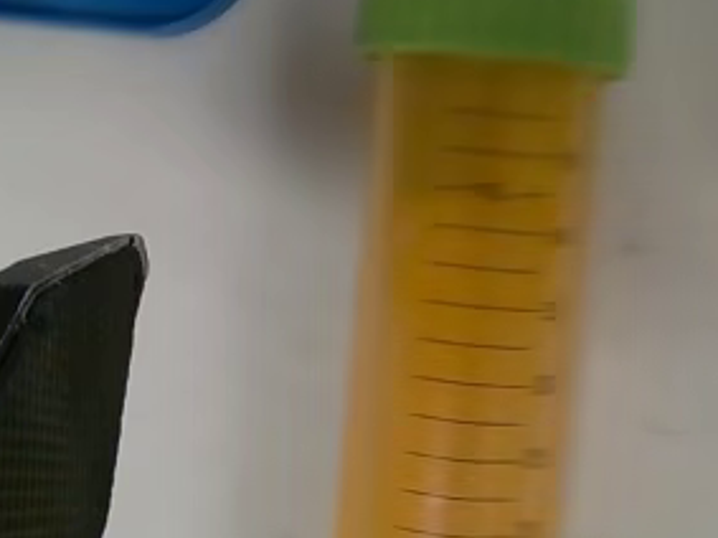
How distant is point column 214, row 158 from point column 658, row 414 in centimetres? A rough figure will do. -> Straight-line distance, point column 658, row 414 to point column 214, row 158: 7 cm.
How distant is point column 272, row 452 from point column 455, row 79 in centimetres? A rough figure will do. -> Straight-line distance, point column 455, row 79 to point column 272, row 452: 6 cm.
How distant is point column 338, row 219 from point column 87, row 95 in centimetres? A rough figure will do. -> Straight-line distance, point column 87, row 95 to point column 338, row 219: 4 cm.
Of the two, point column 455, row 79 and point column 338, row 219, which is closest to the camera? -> Of the two, point column 455, row 79 and point column 338, row 219, the one nearest the camera is point column 455, row 79.
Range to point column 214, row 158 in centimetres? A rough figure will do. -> Looking through the camera, point column 214, row 158 is about 15 cm away.
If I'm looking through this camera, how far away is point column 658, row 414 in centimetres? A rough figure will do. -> The distance between the lens and point column 658, row 414 is 13 cm.
